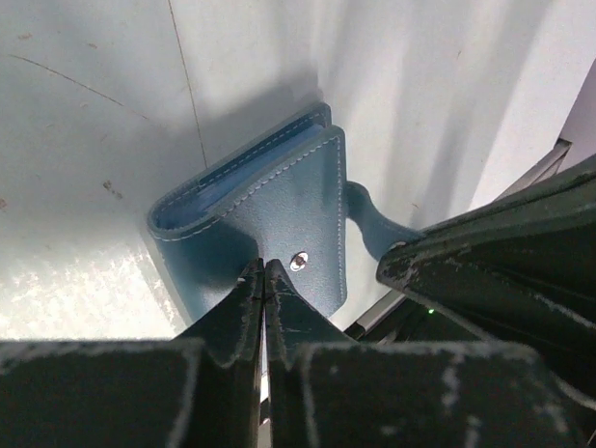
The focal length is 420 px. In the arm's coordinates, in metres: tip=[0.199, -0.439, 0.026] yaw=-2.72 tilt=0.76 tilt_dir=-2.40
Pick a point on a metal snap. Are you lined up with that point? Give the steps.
Metal snap: at (299, 262)
Where the gripper would land, going straight down: (234, 246)
Offset right in the picture ≈ 0.020 m
Offset up in the picture ≈ -0.009 m
Picture right, in the arm's axes = (cos(yaw), sin(yaw)) = (cos(-2.72), sin(-2.72)) = (-0.912, -0.409)
Picture up, in the arm's axes = (-sin(yaw), cos(yaw)) = (0.409, -0.912)
Move = offset right × picture right + offset up × picture up = 0.020 × (-0.912, -0.409) + (-0.009) × (0.409, -0.912) = (-0.022, 0.000) m
Target = tip + move = (0.199, -0.439) + (-0.022, 0.000) = (0.177, -0.439) m
Length of the move = √((-0.022)² + 0.000²) = 0.022 m
Lined up (within 0.02 m)? 0.022 ≥ 0.02, so no
